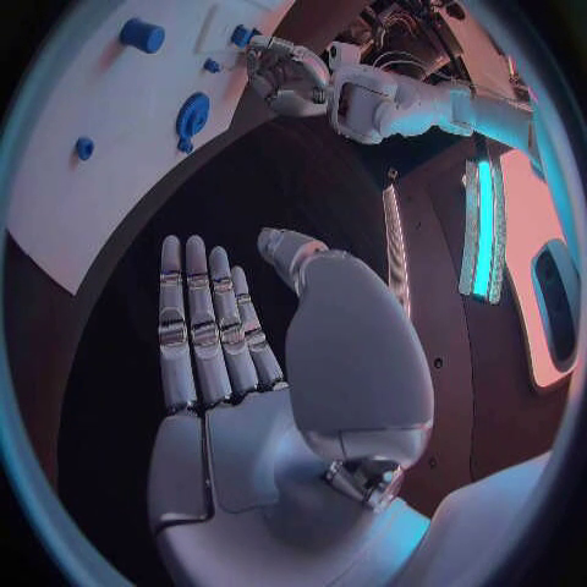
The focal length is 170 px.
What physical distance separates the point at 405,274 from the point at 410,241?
0.39 metres

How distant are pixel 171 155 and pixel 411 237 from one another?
2.44 metres

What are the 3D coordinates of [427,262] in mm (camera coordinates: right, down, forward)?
(1609, -286, 1523)

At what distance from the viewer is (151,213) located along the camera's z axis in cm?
22.3

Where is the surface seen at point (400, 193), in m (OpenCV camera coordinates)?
(1.746, -1.250, 2.082)

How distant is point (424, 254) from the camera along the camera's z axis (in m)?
1.57

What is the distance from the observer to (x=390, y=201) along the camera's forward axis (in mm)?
2242

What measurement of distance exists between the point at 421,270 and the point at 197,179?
85.26 inches

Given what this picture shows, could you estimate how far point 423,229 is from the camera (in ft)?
5.38

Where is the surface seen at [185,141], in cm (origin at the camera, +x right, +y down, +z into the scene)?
(-15.6, -18.2, 17.8)

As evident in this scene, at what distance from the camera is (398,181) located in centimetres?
216.9

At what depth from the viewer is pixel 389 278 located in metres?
1.94

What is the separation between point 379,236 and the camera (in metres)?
1.89

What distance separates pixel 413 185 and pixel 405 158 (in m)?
0.40

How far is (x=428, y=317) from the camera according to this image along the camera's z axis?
53.88 inches

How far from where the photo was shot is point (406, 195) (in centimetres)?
197.5

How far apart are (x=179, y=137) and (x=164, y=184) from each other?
0.263ft

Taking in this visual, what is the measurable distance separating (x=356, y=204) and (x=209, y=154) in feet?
4.79
